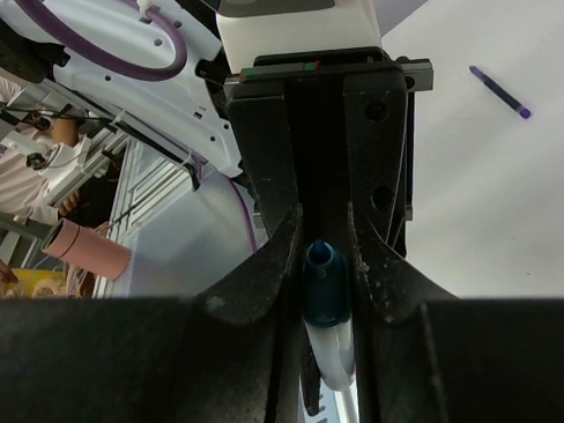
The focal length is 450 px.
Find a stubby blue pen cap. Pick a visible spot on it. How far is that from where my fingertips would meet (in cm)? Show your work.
Where the fingertips would meet: at (327, 215), depth ≈ 14.9 cm
Stubby blue pen cap: at (326, 295), depth ≈ 11.6 cm
Forward = object depth - fingertip depth = 11.6 - 14.9 = -3.3 cm
Right of the fingertips ≈ 0.0 cm
Down from the fingertips ≈ 1.6 cm
Straight-line distance = √(forward² + right² + down²) = √((-3.3)² + 0.0² + 1.6²) = 3.7 cm
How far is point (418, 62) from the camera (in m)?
0.171
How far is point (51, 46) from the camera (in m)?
0.380
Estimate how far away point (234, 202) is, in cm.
73.0
